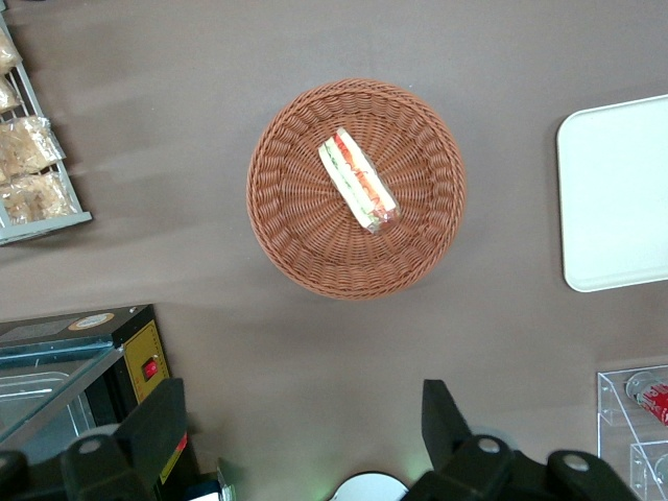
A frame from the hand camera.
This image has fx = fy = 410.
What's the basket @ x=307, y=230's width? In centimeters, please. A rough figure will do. 29 cm
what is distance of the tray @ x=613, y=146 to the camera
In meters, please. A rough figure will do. 0.57 m
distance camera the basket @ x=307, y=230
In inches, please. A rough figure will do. 24 in
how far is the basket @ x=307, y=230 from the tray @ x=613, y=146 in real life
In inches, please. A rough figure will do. 18 in
